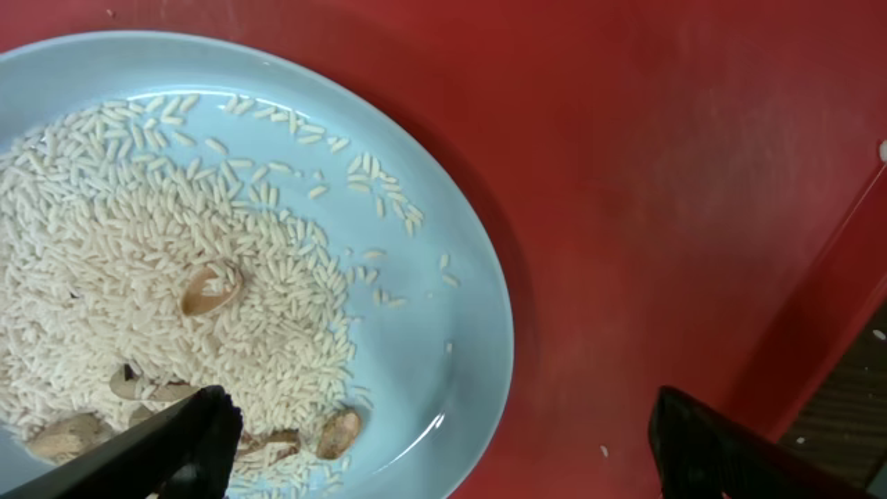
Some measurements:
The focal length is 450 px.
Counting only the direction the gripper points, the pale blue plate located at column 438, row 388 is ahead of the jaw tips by fifty-three millimetres.
